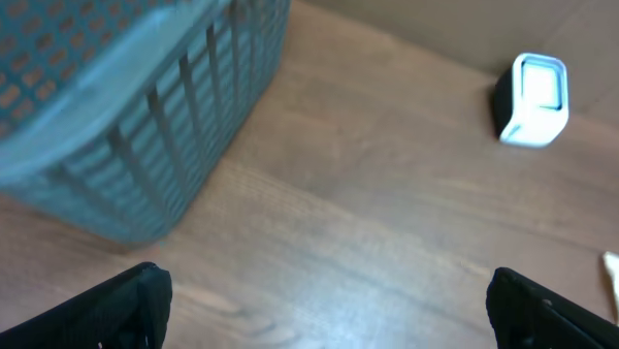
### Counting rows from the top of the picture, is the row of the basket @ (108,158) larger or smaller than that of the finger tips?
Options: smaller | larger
smaller

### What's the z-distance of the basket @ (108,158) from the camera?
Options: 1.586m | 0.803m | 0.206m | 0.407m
0.206m

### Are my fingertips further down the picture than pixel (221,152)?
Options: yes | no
yes

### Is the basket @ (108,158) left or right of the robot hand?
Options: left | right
left

